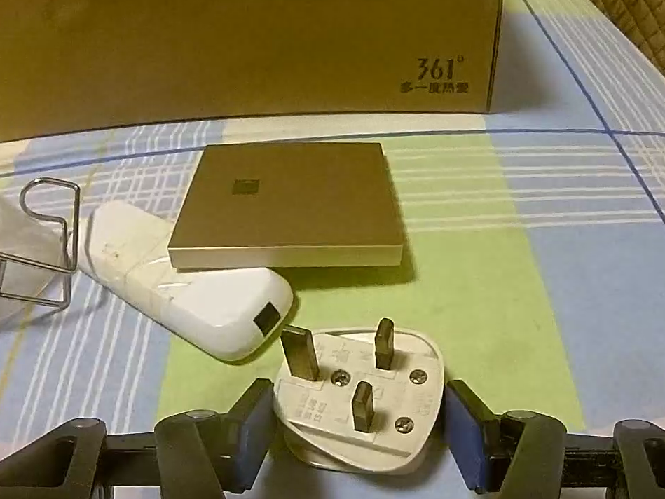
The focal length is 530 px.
Question: in camera coordinates (x right, y down, z forward), what is the position of the white three-pin plug? use inches.
Answer: (0.0, 1.2, 4.6)

